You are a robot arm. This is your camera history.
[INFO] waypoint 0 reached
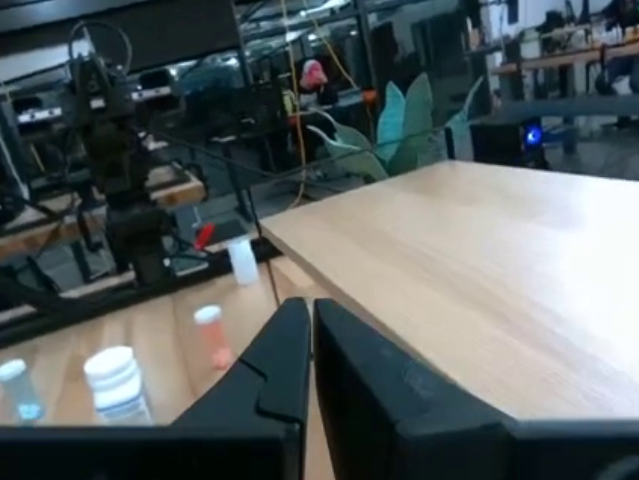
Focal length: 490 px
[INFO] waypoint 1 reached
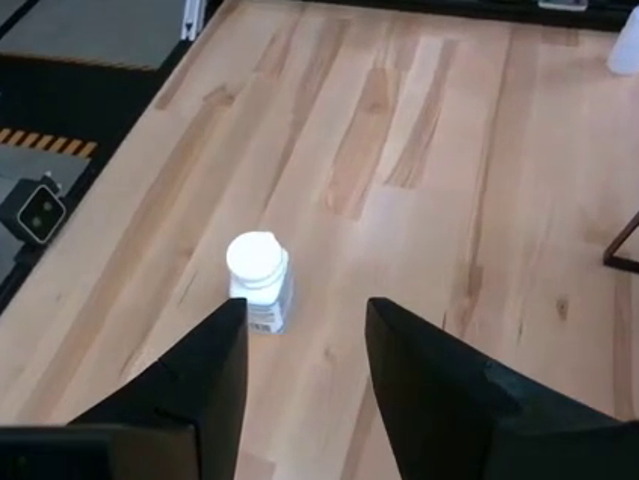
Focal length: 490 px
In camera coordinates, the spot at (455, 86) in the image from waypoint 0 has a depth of 494 cm.
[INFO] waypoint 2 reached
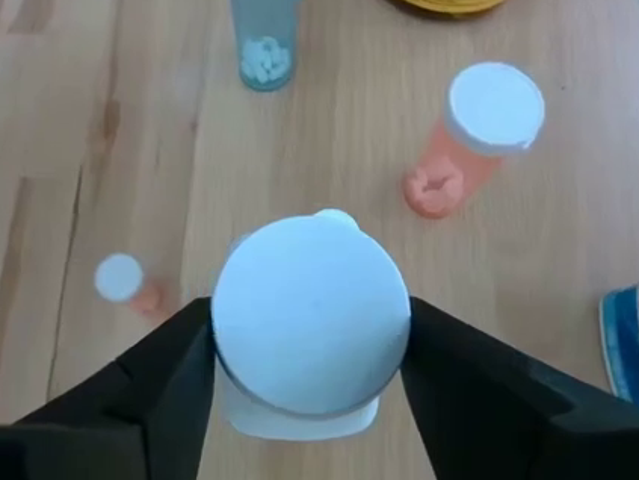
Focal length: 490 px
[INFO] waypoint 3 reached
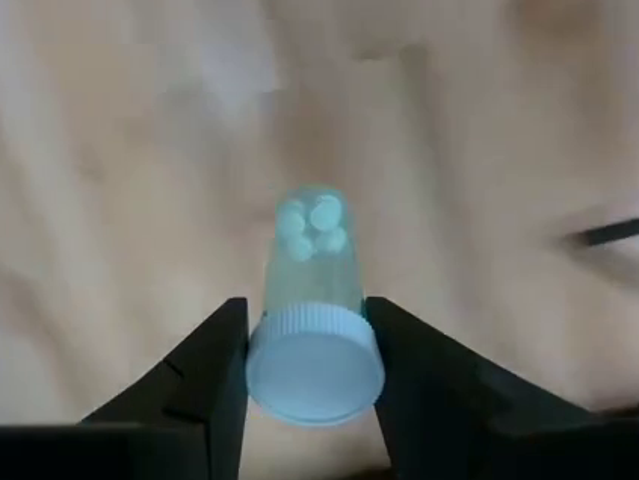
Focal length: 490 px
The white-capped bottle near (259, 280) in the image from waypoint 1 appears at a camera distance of 33 cm.
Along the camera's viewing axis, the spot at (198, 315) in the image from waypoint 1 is 41 cm out.
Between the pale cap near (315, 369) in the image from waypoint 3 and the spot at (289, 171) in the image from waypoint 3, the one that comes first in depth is the pale cap near (315, 369) in the image from waypoint 3.
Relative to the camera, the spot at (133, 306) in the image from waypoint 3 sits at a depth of 33 cm.
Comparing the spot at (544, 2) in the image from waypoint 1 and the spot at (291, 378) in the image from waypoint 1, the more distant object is the spot at (544, 2) in the image from waypoint 1.
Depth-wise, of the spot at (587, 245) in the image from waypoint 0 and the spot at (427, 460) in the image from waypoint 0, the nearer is the spot at (427, 460) in the image from waypoint 0.
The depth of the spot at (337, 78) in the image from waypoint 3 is 30 cm.
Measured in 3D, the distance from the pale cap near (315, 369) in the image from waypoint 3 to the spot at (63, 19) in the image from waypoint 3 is 30 cm.
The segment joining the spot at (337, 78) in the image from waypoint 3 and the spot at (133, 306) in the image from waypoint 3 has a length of 20 cm.
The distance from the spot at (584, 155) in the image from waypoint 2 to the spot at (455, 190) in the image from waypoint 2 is 7 cm.
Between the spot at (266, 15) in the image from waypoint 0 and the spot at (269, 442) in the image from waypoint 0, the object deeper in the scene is the spot at (266, 15) in the image from waypoint 0.
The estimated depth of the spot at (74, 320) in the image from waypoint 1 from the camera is 41 cm.
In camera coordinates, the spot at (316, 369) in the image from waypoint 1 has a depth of 38 cm.
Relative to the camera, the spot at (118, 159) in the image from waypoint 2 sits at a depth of 35 cm.
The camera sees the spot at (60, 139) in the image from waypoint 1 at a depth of 185 cm.
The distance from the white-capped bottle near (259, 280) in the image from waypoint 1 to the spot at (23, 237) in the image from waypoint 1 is 25 cm.
